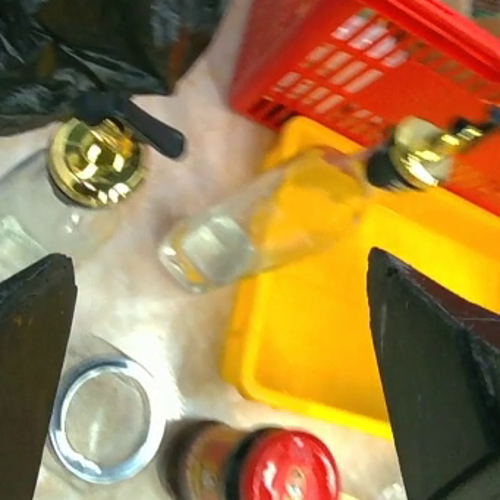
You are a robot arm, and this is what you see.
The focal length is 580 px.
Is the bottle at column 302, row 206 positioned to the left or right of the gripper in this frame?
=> Right.
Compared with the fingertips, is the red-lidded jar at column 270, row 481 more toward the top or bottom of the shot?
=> Bottom.
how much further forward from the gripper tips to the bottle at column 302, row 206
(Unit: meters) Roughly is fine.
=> 0.13 meters.
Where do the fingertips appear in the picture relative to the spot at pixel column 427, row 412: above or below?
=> Above.
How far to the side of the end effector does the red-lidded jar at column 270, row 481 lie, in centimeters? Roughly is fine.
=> 3 centimeters to the right.
